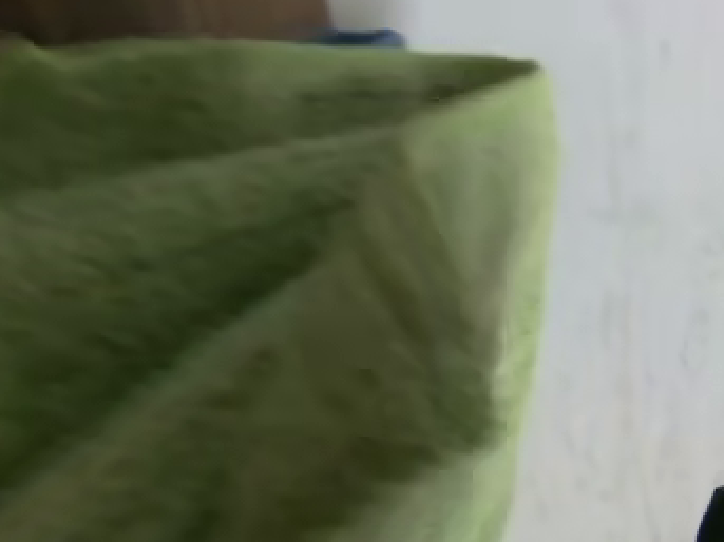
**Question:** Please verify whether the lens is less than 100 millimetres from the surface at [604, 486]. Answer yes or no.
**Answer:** No

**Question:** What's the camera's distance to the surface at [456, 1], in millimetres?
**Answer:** ~228 millimetres

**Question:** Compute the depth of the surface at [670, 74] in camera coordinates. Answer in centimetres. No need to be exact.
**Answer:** ~22 centimetres

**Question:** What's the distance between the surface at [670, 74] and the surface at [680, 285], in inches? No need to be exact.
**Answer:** ~3 inches

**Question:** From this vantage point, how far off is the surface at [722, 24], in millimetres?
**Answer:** ~205 millimetres

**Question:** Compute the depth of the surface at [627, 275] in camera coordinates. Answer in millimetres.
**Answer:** ~263 millimetres

